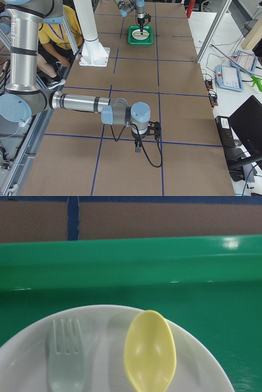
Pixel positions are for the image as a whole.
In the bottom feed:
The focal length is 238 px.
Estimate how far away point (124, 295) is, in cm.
18.1
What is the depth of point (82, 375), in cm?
16.6
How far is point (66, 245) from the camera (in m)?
0.150
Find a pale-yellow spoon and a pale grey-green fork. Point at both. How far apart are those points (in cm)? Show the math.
Pale-yellow spoon: at (150, 357), depth ≈ 15.8 cm
Pale grey-green fork: at (66, 380), depth ≈ 16.4 cm
Difference in the image plane ≈ 6.0 cm
Depth difference = 16.4 - 15.8 = 0.6 cm
Distance = √(difference in the image plane² + depth difference²) = √(6.0² + 0.6²) = 6.0 cm
